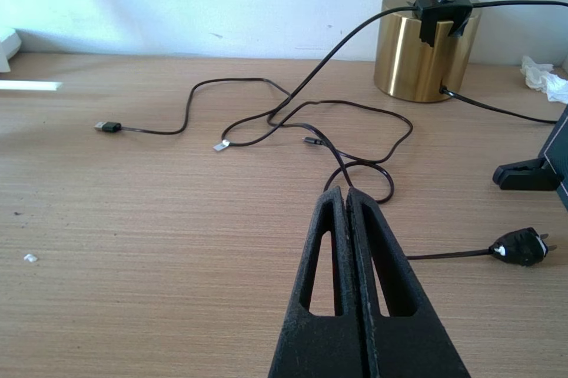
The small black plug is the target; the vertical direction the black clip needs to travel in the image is down.
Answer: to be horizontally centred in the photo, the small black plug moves left.
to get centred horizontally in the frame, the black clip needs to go left.
